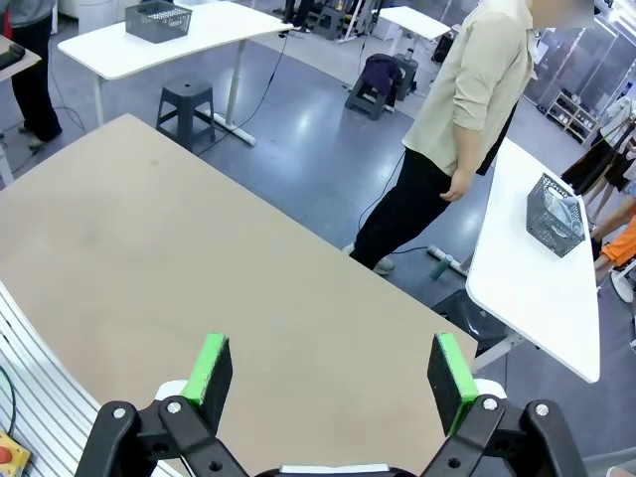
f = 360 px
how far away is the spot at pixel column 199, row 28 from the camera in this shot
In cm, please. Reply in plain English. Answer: Estimated at 150.7cm.
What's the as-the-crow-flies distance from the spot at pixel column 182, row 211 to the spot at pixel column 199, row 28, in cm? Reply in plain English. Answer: ~125.7cm
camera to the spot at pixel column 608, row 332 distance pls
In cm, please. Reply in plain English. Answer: Somewhere near 237.3cm.
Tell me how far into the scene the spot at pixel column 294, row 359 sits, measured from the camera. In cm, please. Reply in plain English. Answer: Somewhere near 66.5cm.
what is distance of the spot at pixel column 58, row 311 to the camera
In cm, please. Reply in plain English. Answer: Its depth is about 56.4cm.
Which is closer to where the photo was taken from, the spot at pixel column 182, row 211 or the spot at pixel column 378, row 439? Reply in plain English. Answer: The spot at pixel column 378, row 439 is closer.
